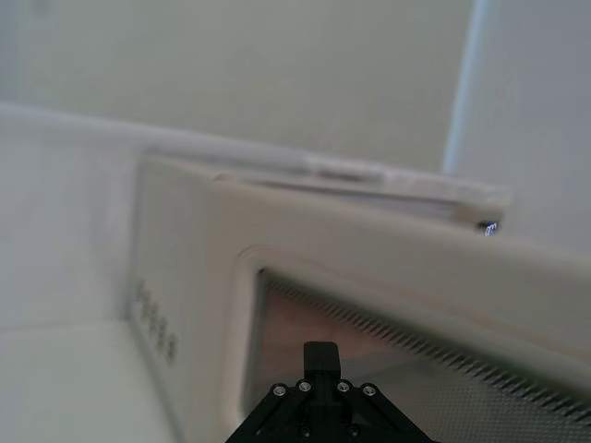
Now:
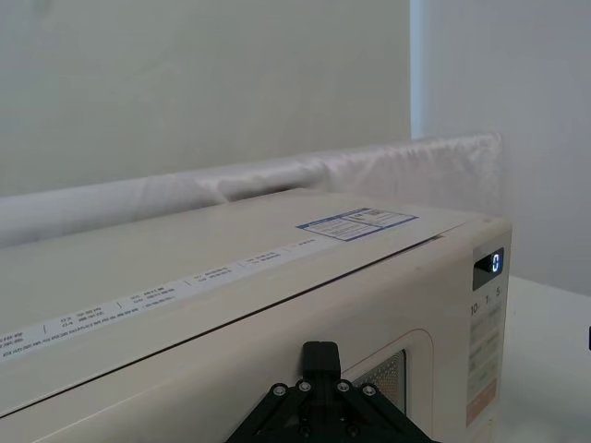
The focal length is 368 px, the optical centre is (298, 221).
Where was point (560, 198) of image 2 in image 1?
[552, 245]
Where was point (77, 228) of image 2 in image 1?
[234, 164]
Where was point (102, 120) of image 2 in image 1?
[246, 106]
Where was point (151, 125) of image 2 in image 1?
[273, 117]
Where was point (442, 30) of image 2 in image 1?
[482, 101]
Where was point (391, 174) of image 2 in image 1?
[425, 194]
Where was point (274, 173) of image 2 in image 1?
[349, 167]
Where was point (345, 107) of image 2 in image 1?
[398, 140]
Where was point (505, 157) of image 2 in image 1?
[514, 206]
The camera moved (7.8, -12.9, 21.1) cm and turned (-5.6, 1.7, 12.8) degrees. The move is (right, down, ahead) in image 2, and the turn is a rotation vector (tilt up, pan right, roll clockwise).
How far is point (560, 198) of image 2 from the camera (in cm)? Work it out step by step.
Match in image 1: (552, 245)
Lens distortion: small
Corrected for the turn = (552, 245) rotated by (5.6, -1.7, -12.8) degrees = (533, 154)
Parallax in y = 154 - 198 = -44 px
Pixels from centre = 154 - 221 = -67 px
Depth = (focal length * move down - pixels from centre * move ahead) / parallax = (368 * (-12.9) - (-67) * 21.1) / (-44) = (-4747.2 - (-1413.7)) / (-44) = -3333.5 / (-44) = 75.8 cm
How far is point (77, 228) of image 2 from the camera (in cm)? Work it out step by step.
Match in image 1: (234, 164)
Lens distortion: small
Corrected for the turn = (234, 164) rotated by (5.6, -1.7, -12.8) degrees = (206, 144)
Parallax in x = 206 - 77 = 129 px
Pixels from centre = 206 - 298 = -92 px
Depth = (focal length * move right - pixels from centre * move ahead) / parallax = (368 * 7.8 - (-92) * 21.1) / 129 = (2870.4 - (-1941.2)) / 129 = 4811.6 / 129 = 37.3 cm
